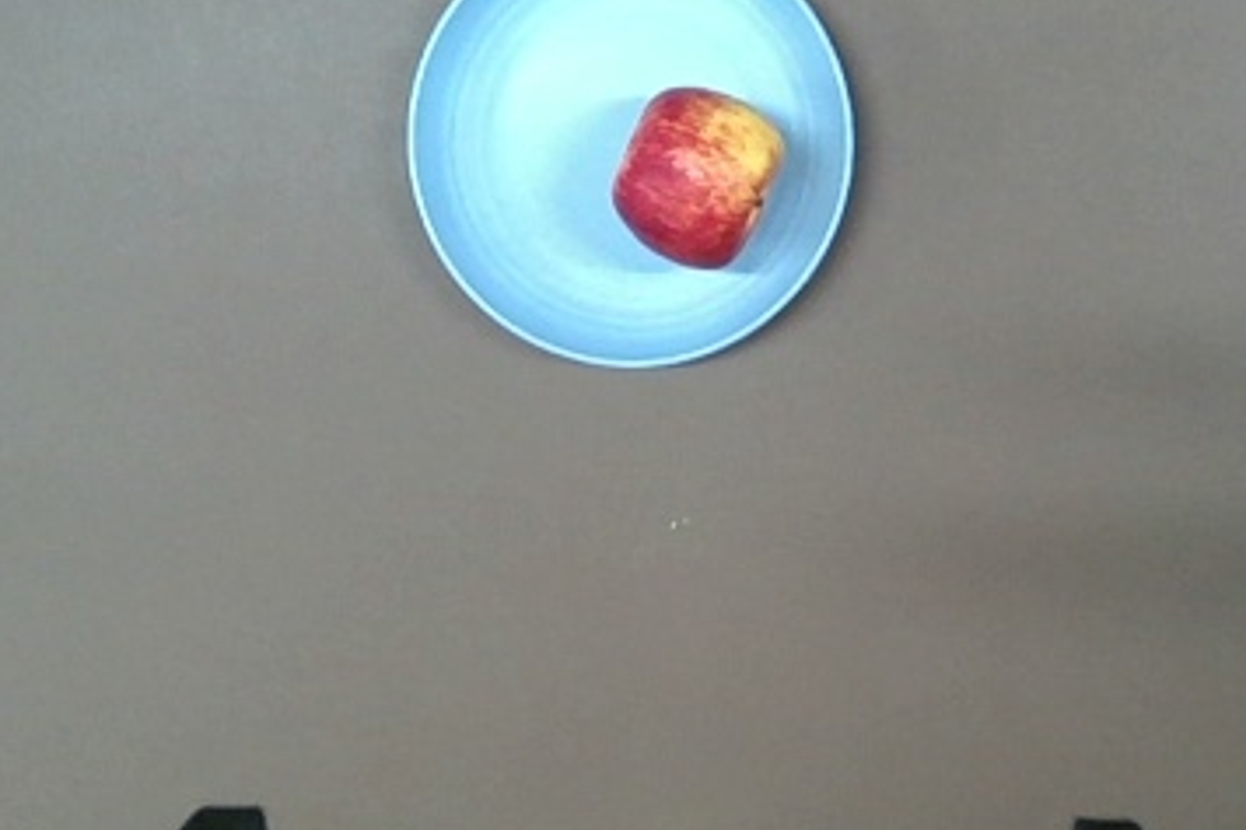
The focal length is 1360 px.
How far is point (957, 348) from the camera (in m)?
0.633
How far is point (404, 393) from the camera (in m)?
0.649
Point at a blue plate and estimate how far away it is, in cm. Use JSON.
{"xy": [610, 8], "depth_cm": 61.3}
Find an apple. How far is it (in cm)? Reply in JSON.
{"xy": [701, 159], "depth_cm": 55.4}
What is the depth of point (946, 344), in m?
0.633
